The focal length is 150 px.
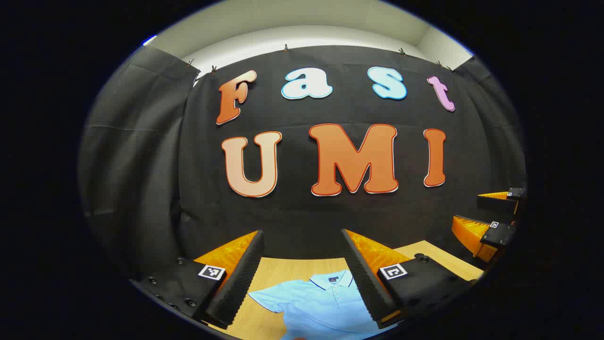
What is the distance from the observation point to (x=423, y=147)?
0.49 meters

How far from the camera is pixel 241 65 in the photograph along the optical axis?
0.68 metres

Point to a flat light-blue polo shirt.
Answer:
[321,302]

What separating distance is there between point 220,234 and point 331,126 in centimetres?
82.6

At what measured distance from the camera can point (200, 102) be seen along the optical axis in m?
0.70

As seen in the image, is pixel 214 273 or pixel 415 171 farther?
pixel 415 171

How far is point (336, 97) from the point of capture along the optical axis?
59.6 cm

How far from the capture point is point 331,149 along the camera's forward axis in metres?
0.60

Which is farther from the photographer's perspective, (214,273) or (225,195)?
(225,195)

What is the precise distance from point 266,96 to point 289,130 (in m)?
0.26

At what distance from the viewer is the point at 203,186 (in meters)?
0.68

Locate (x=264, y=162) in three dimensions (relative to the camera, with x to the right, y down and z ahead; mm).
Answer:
(-161, -53, 651)

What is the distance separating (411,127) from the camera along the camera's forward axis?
1.645 feet

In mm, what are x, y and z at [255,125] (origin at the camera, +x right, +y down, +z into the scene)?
(-214, -253, 657)

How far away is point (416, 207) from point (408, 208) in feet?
0.14

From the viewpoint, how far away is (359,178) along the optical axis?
587mm

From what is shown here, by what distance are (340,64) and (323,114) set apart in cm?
38.1

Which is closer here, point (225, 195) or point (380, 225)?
point (380, 225)
